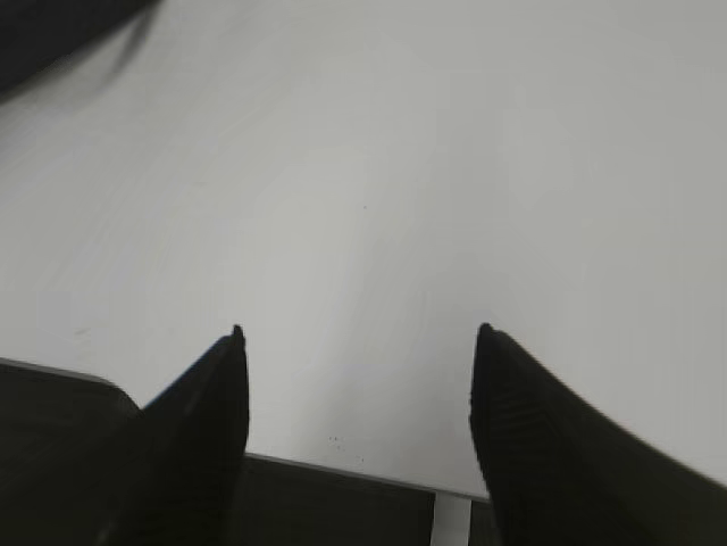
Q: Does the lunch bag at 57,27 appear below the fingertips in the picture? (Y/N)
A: N
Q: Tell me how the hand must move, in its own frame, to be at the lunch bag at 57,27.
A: left 21.7 cm, up 5.2 cm, forward 35.3 cm
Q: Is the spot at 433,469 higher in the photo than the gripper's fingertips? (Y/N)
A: N
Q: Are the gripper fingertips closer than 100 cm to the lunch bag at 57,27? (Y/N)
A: Y
